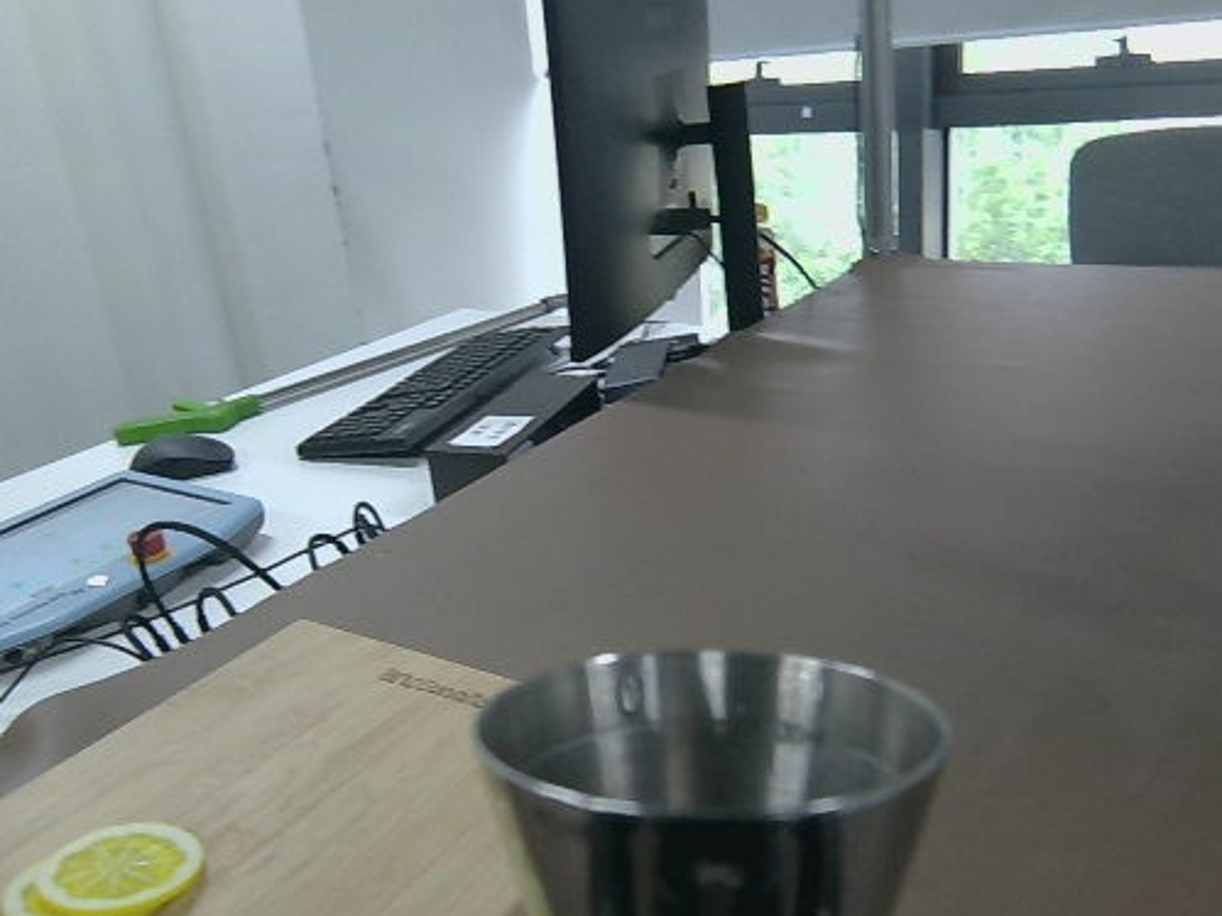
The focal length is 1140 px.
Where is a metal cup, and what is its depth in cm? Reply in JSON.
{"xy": [652, 885], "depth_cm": 13.9}
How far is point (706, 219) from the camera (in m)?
1.225
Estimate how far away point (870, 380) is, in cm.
96.7
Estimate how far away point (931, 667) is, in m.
0.548
